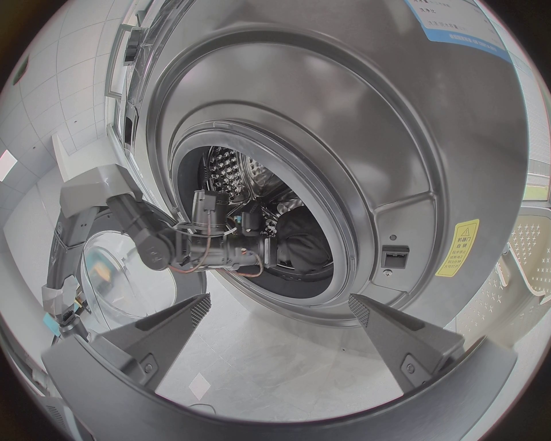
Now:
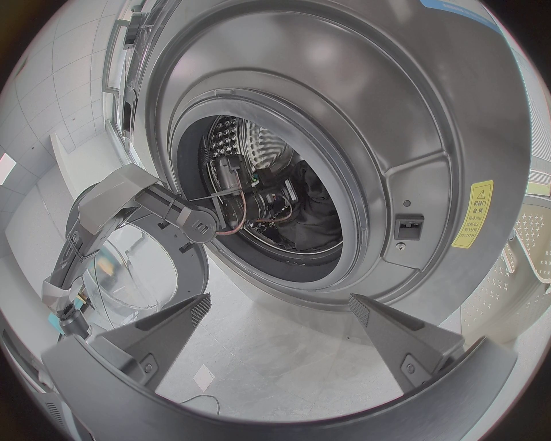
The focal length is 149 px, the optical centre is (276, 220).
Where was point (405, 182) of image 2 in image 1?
[392, 219]
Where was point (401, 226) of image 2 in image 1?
[388, 256]
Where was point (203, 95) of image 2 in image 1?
[202, 123]
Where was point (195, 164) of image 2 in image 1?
[195, 182]
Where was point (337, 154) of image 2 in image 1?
[327, 191]
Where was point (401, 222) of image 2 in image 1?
[388, 253]
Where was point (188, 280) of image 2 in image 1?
[186, 291]
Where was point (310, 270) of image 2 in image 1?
[305, 286]
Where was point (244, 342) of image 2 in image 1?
[241, 353]
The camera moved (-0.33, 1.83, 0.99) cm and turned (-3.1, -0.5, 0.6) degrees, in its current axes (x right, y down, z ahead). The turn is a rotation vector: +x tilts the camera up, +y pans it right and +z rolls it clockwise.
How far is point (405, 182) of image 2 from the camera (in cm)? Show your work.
In image 1: (392, 219)
Lens distortion: too large to triangulate
Estimated depth ≈ 7.7 cm
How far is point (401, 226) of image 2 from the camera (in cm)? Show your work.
In image 1: (388, 256)
Lens distortion: too large to triangulate
Estimated depth ≈ 9.6 cm
